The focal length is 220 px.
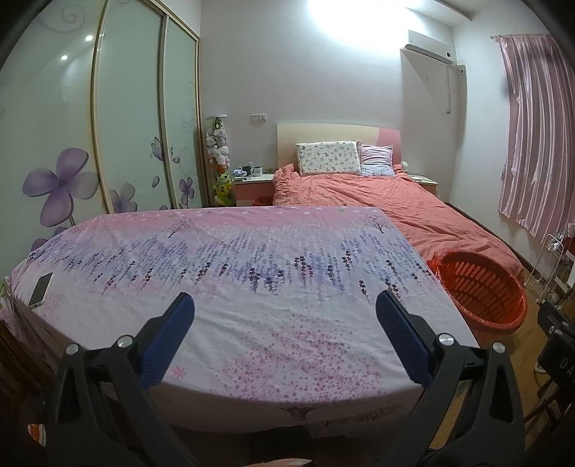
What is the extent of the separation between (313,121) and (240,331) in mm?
2494

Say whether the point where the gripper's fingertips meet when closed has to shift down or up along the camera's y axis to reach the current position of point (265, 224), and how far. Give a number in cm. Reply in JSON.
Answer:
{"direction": "up", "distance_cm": 6.1}

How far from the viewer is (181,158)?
6.107 ft

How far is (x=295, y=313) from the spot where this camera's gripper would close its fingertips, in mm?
201

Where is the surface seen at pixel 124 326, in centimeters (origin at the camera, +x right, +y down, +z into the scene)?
(-26.2, 15.0, 26.3)

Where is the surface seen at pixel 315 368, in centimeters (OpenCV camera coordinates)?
(3.5, 16.2, 22.8)

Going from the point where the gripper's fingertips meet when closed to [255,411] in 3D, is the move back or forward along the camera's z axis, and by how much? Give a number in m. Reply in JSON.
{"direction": "forward", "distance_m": 0.062}

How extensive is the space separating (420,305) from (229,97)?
2.63 metres

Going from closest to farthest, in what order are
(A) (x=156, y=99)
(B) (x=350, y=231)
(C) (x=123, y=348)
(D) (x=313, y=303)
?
(C) (x=123, y=348) < (D) (x=313, y=303) < (B) (x=350, y=231) < (A) (x=156, y=99)

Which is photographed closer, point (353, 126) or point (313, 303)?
point (313, 303)

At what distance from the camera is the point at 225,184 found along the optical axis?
2361 mm

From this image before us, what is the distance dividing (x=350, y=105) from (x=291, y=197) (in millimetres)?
1538

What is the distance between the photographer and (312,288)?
0.36m

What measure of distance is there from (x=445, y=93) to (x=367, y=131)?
5.026 ft

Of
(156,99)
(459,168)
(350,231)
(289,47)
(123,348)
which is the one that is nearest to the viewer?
(123,348)

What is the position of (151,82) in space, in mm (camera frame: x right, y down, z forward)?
(-1047, -1176, 1162)

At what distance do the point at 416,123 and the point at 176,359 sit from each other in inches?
125.51

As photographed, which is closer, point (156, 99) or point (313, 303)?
point (313, 303)

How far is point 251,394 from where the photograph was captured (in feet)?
0.64

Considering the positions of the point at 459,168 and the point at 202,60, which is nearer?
the point at 202,60

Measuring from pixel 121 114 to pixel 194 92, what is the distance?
1349mm

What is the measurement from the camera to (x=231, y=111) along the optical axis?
220.1 cm

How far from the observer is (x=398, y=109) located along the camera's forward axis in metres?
2.19

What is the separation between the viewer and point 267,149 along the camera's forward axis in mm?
2426

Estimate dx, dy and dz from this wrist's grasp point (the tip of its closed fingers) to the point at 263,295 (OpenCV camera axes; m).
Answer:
(-0.037, 0.066, 0.220)

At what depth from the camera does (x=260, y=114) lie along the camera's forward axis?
7.357ft

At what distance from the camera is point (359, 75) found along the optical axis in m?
2.02
